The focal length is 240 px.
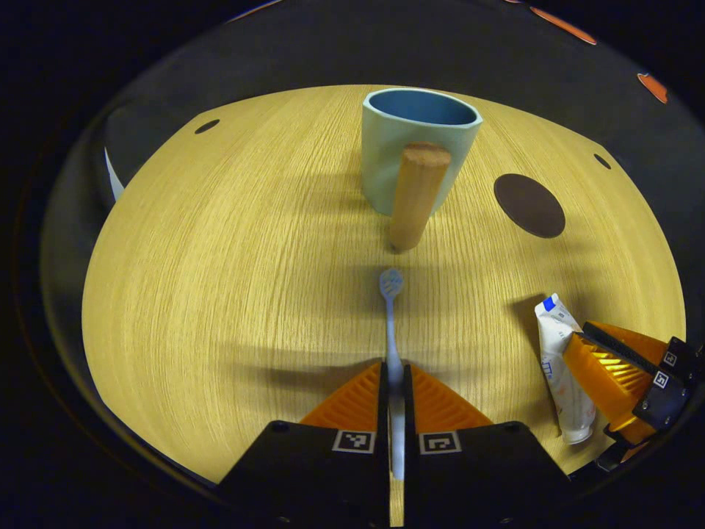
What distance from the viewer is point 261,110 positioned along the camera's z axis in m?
0.335

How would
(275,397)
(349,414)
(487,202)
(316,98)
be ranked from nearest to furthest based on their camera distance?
(349,414)
(275,397)
(487,202)
(316,98)

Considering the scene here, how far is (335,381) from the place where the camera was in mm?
148

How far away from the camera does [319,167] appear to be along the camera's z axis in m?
0.233

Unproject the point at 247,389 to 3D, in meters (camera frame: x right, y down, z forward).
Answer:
(-0.089, 0.109, 0.149)

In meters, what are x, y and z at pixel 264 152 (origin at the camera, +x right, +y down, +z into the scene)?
(-0.121, -0.162, 0.259)

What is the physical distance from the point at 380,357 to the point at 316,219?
0.140m

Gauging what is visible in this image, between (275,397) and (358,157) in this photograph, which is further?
(358,157)

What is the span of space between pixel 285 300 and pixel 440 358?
127 mm

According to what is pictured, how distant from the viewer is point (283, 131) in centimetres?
28.0

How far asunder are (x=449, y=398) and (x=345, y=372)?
0.270ft

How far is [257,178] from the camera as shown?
23.7 centimetres

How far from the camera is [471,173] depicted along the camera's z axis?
223mm

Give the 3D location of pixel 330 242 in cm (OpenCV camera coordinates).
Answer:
(-1.8, -2.0, 19.4)

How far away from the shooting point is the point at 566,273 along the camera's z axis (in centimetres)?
16.3

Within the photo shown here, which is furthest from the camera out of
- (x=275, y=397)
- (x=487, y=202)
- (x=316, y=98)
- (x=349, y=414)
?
(x=316, y=98)

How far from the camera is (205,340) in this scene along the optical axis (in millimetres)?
166

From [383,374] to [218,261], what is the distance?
7.00 inches

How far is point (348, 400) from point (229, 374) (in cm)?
12.1

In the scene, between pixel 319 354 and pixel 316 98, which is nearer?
pixel 319 354

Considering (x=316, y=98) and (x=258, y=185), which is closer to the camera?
(x=258, y=185)

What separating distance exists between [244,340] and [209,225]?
14.1 centimetres

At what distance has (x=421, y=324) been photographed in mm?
161
